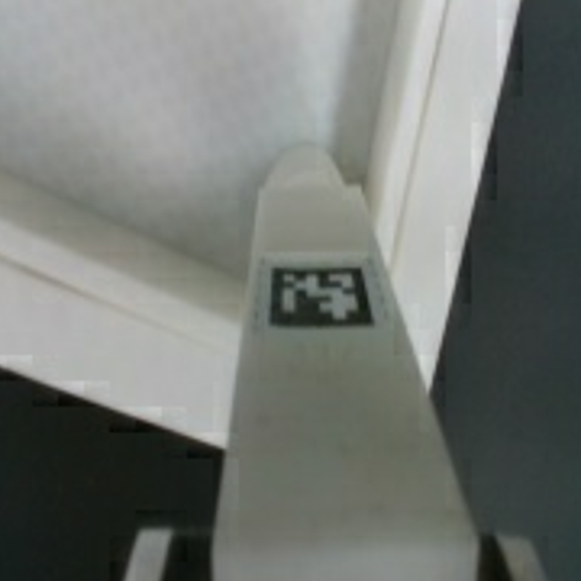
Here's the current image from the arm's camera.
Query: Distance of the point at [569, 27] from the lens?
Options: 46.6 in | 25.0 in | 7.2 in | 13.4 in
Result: 7.2 in
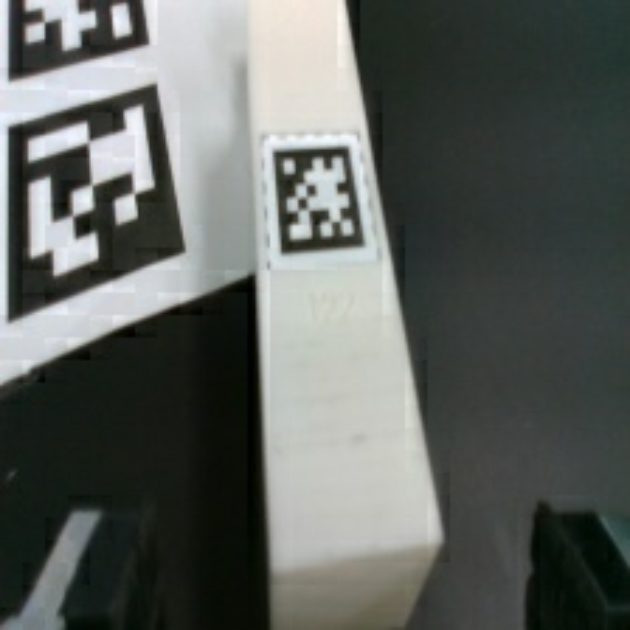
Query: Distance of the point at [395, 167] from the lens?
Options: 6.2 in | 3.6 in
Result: 6.2 in
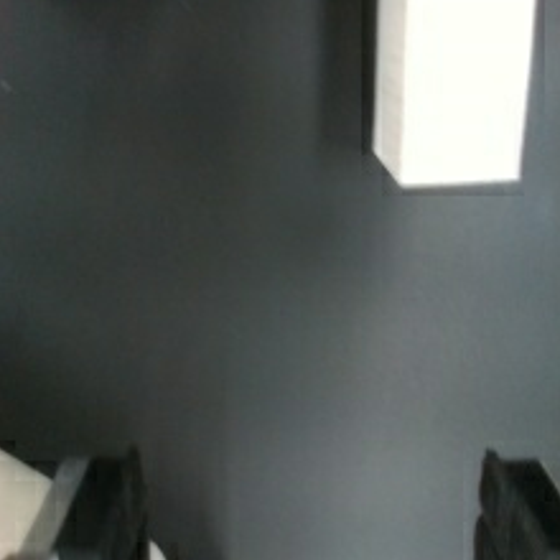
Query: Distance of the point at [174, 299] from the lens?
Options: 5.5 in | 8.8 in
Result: 5.5 in
